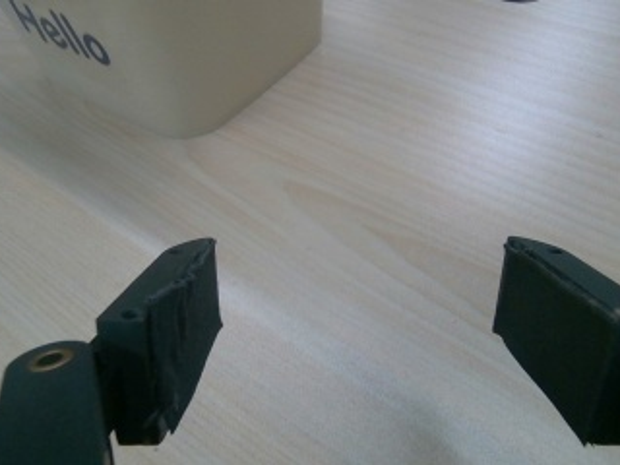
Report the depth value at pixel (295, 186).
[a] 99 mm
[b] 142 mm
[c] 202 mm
[c]
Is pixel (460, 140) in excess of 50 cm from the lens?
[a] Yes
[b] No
[b]
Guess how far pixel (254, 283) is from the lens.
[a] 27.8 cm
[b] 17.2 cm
[b]
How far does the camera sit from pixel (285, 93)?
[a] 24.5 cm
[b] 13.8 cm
[a]
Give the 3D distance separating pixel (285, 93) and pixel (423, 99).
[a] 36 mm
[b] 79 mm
[b]
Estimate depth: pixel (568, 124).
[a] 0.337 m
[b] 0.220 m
[b]
